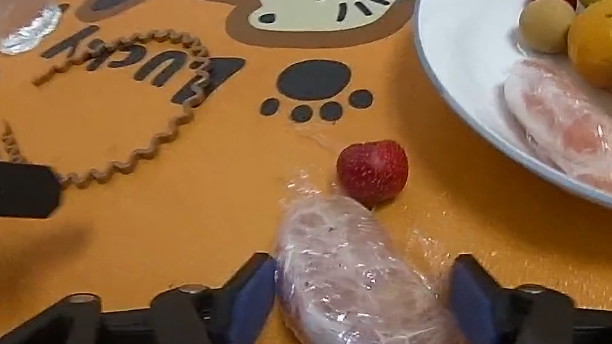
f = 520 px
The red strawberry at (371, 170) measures 0.025 metres across.
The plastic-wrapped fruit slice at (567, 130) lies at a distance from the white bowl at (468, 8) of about 0.092 metres.
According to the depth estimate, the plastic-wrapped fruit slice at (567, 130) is 0.163 metres from the camera.
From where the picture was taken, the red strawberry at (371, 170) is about 0.181 metres away.
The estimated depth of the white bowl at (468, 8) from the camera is 0.232 metres.
